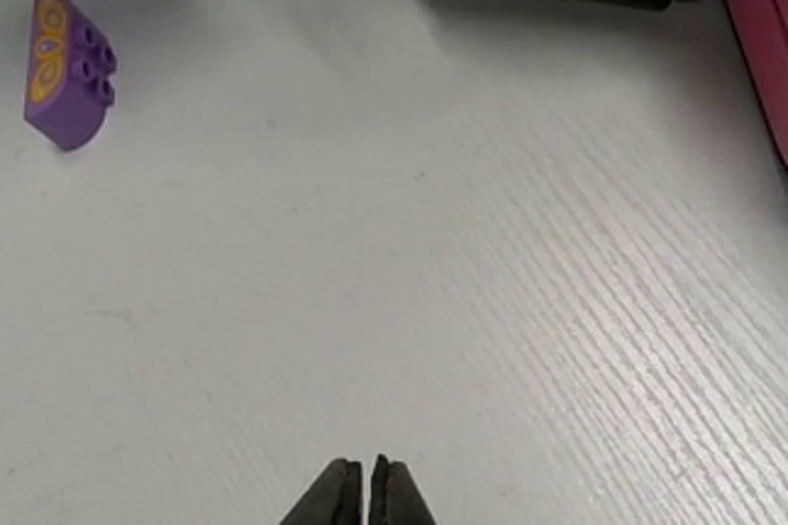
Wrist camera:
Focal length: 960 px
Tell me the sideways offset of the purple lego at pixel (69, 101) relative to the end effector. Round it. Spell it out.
Left by fourteen centimetres.

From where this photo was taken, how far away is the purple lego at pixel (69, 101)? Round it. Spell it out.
Forty centimetres.

